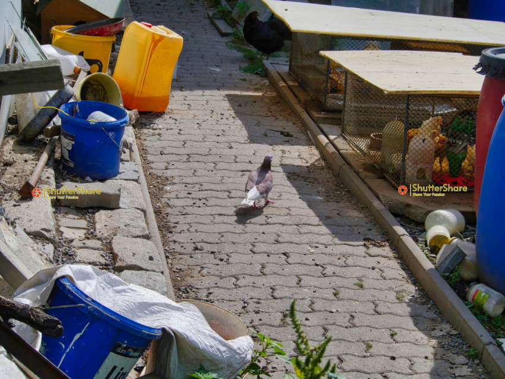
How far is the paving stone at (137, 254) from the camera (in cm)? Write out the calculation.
Endpoints: (112, 254), (159, 254)
True size ≈ 32.0 cm
Size in pixels = 159 - 112 = 47 px
Focal length ≈ 520 px
Distance from the camera = focal length × true size / size in pixels = 520 × 32.0 / 47 = 354.0 cm
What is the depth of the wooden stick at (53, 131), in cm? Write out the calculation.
Endpoints: (43, 133), (60, 129)
True size ≈ 16.0 cm
Size in pixels = √((60 - 43)² + (133 - 129)²) = 17 px
Distance from the camera = focal length × true size / size in pixels = 520 × 16.0 / 17 = 489.4 cm
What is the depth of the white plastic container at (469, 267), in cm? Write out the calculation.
Endpoints: (470, 254), (470, 281)
True size ≈ 20.8 cm
Size in pixels = 281 - 254 = 27 px
Distance from the camera = focal length × true size / size in pixels = 520 × 20.8 / 27 = 400.6 cm
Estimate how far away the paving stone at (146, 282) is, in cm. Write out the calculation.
Endpoints: (119, 273), (167, 289)
True size ≈ 32.3 cm
Size in pixels = √((167 - 119)² + (289 - 273)²) = 51 px
Distance from the camera = focal length × true size / size in pixels = 520 × 32.3 / 51 = 329.3 cm
